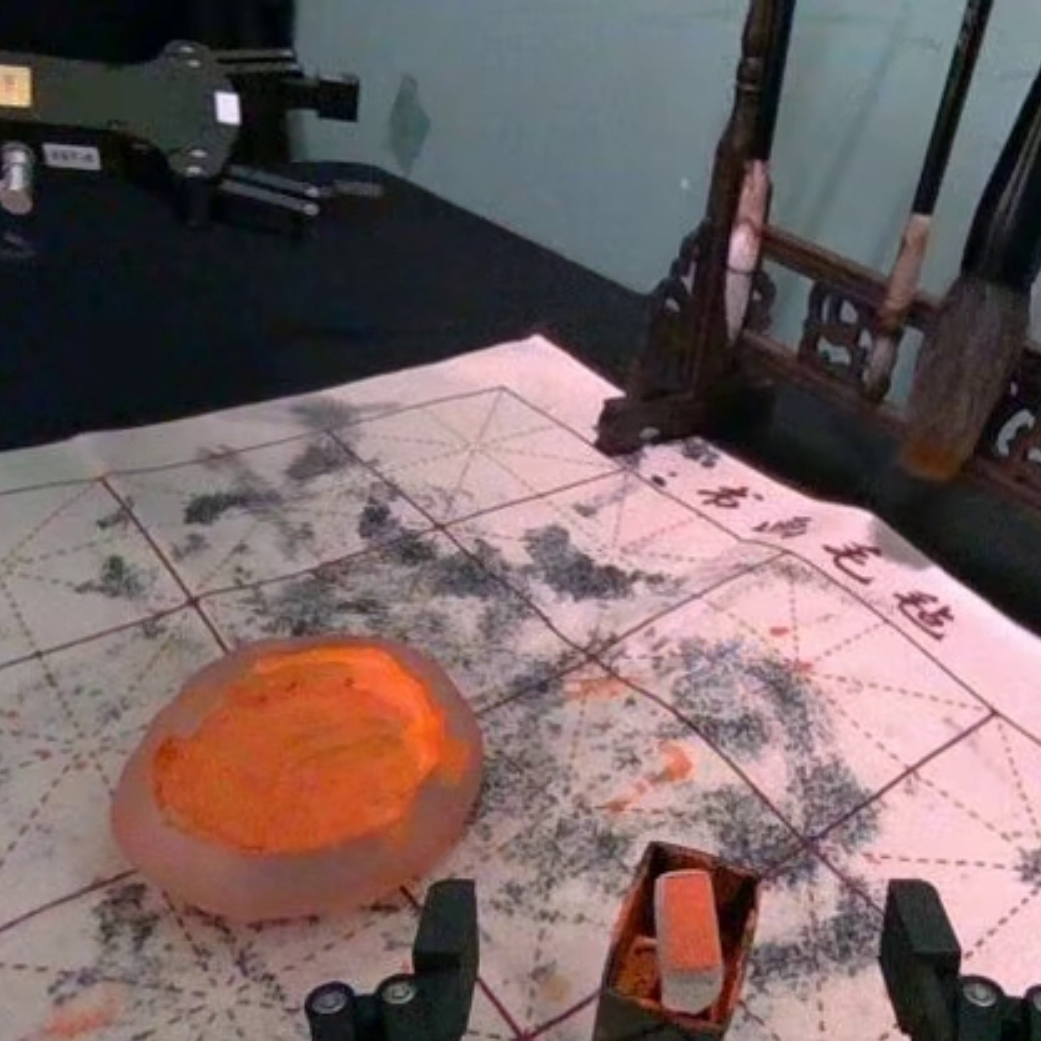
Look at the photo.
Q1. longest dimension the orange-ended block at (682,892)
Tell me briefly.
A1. Best guess, 2.6 centimetres.

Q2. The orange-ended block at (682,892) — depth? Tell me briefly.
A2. Somewhere near 18.5 centimetres.

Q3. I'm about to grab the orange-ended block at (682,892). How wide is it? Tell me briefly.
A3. Maybe 1.1 centimetres.

